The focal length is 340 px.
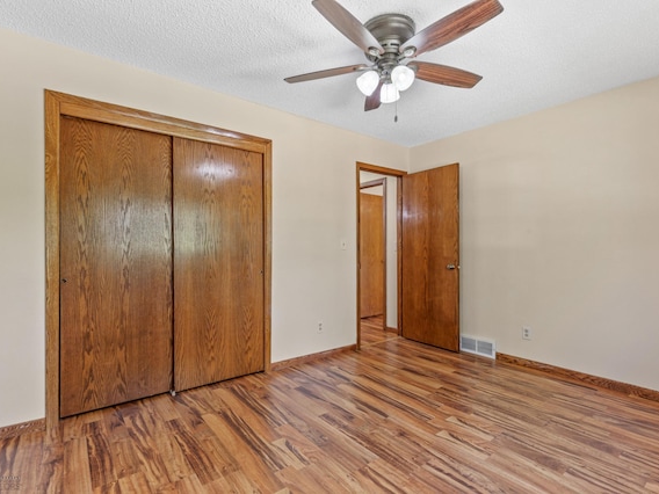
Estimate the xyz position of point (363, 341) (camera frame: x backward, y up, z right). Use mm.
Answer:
(-4137, -1165, 416)

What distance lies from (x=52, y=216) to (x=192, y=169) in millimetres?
984

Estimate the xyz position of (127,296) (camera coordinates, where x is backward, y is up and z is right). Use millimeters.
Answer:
(-2422, -361, -1482)

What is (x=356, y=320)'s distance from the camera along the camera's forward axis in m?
3.79

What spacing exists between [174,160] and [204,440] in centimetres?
200

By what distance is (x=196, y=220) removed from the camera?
108 inches

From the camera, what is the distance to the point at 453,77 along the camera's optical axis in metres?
2.05

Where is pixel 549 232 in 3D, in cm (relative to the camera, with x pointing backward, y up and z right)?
(-315, 13, 203)

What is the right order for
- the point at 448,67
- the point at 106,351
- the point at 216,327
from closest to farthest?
the point at 448,67 < the point at 106,351 < the point at 216,327

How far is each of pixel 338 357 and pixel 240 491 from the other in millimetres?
1996

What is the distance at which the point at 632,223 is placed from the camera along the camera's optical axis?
8.80 ft

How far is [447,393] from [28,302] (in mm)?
2974

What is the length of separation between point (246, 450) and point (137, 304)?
133 centimetres

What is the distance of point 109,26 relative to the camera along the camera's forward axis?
1.95m

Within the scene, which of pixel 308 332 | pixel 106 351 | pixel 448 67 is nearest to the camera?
pixel 448 67

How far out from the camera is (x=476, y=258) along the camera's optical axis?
12.2 feet

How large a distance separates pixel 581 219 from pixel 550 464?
6.79 feet

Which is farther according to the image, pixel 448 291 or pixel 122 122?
pixel 448 291

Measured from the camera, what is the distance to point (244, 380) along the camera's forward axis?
2893 millimetres

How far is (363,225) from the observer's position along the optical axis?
219 inches

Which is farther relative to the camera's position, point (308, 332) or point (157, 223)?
point (308, 332)

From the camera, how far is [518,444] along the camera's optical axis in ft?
6.47

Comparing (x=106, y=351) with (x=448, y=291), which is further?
(x=448, y=291)
